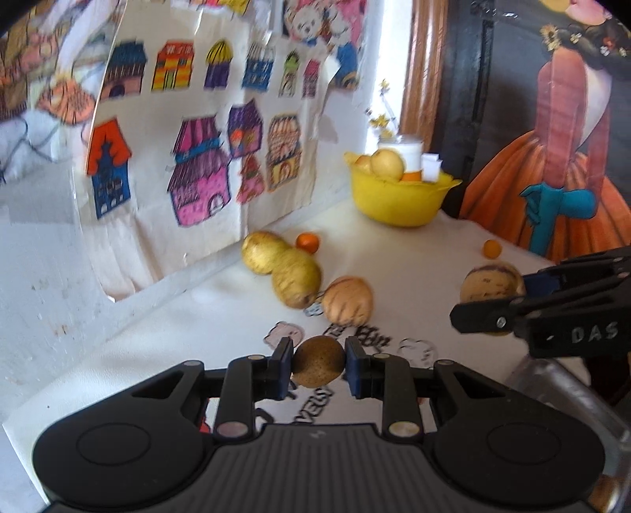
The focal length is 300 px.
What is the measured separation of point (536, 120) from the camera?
0.530 metres

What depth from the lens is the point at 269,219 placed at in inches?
15.47

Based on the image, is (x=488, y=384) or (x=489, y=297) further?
(x=489, y=297)

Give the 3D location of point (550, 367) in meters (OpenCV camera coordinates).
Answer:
(0.251, 0.101, 0.231)

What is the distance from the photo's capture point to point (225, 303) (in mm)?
299

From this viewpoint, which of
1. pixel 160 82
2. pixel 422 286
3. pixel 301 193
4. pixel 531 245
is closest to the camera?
pixel 160 82

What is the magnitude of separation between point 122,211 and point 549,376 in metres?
0.451

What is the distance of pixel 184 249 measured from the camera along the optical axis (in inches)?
10.81

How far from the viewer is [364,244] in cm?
43.8

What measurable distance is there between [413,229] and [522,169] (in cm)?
44.7

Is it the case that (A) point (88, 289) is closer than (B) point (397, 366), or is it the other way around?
(B) point (397, 366)

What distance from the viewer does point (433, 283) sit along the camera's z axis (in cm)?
37.3

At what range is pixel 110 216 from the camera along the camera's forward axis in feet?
0.652

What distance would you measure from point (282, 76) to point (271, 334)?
0.304 meters

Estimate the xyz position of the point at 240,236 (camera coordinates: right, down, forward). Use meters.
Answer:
(-0.093, -0.045, 0.343)

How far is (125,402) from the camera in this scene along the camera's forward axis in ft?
0.203

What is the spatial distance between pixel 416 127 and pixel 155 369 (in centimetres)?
61.0

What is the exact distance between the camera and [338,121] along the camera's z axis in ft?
1.541

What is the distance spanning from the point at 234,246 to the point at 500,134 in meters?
0.727

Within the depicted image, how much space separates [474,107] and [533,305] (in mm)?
755

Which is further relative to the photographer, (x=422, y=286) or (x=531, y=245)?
(x=531, y=245)

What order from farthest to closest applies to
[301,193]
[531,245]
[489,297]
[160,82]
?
[531,245] → [301,193] → [160,82] → [489,297]

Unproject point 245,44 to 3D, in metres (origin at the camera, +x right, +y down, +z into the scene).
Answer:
(-0.075, -0.238, 0.228)
